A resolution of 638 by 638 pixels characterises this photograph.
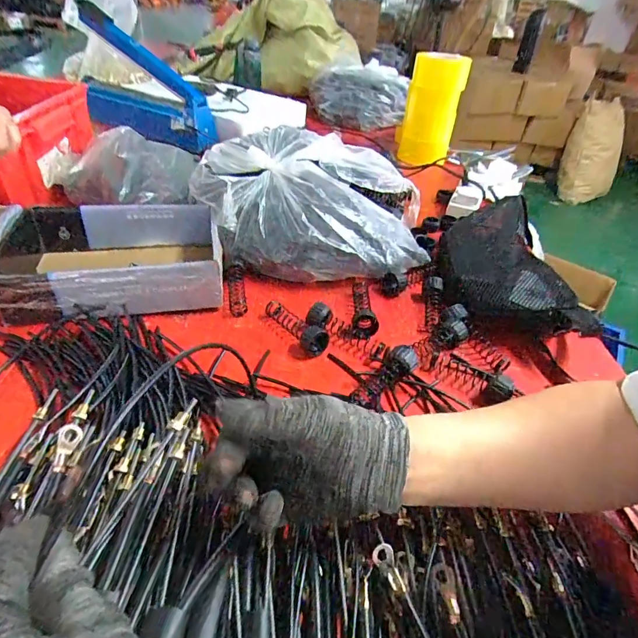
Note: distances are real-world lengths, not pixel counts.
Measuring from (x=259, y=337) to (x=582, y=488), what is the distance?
344 mm

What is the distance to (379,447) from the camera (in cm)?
24.7

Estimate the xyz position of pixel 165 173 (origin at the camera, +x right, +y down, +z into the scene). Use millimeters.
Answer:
(-251, -237, 679)

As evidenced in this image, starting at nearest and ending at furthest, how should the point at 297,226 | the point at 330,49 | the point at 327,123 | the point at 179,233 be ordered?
the point at 297,226
the point at 179,233
the point at 327,123
the point at 330,49

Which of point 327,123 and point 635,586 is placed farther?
point 327,123

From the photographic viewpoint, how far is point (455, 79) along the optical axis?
3.035 ft

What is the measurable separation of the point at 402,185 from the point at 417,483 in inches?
23.40

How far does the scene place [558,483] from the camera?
289mm

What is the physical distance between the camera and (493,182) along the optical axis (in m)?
0.891

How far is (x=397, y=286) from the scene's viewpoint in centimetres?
58.7

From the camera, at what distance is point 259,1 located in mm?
1320

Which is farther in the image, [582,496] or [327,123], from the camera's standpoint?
[327,123]

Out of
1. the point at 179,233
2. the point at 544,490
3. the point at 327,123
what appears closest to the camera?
the point at 544,490

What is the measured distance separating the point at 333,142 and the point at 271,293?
30.4 centimetres

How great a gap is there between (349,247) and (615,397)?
344 millimetres

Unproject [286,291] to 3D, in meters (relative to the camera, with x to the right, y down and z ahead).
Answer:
(-0.046, -0.038, 0.579)

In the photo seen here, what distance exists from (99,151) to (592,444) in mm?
819

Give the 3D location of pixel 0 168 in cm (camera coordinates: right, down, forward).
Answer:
(-45.4, -21.4, 59.4)

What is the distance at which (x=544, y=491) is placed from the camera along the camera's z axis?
0.287m

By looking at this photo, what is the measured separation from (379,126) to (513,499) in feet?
3.625

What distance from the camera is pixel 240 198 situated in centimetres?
58.0

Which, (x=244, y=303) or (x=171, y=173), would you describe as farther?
(x=171, y=173)

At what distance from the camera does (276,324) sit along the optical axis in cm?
51.1
